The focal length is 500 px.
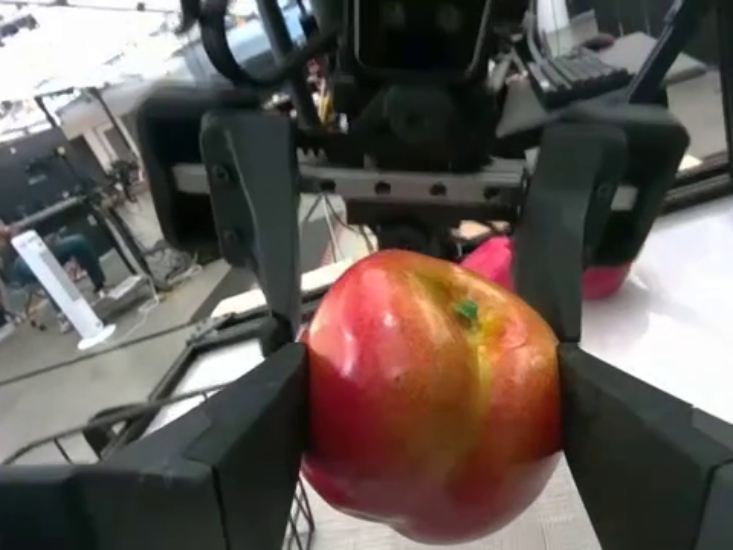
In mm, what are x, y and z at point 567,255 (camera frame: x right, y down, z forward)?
(61, -6, 147)

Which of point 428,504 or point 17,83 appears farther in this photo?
point 17,83

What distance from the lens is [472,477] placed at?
94 millimetres

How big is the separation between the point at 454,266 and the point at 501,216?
3.18 inches

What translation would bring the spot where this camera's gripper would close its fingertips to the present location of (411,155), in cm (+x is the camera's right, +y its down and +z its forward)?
(0.2, -6.4, 7.5)

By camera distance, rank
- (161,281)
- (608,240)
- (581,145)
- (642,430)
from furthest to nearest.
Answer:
1. (161,281)
2. (608,240)
3. (581,145)
4. (642,430)

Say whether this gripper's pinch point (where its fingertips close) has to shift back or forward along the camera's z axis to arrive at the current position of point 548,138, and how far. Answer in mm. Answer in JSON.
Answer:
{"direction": "forward", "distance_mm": 54}

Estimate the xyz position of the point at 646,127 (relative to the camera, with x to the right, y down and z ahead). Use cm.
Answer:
(9.6, -5.1, 16.5)

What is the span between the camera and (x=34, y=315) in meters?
4.751

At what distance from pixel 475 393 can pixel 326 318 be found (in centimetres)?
3.6

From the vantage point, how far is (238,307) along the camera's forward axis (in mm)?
779

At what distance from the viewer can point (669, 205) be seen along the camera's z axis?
1.744 ft

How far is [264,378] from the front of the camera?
8.7cm

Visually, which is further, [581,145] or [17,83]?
[17,83]

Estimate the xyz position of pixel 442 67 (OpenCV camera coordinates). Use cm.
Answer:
(2.7, -7.3, 17.3)

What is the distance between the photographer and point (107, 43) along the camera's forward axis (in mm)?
4590

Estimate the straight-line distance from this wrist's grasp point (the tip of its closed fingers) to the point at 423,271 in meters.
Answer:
0.021

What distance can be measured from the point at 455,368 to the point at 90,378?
11.508 feet

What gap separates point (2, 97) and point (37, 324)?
6.563 ft

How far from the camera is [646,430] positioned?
2.75 inches

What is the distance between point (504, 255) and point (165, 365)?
272.4 cm

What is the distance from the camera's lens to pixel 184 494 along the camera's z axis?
0.174ft

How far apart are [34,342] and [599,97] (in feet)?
15.410

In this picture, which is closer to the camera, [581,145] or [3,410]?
[581,145]

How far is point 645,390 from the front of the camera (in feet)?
0.261

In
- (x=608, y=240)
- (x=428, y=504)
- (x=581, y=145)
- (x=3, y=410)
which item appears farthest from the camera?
(x=3, y=410)

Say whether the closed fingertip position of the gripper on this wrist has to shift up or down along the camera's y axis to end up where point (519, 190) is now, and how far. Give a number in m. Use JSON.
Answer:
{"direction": "up", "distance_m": 0.051}
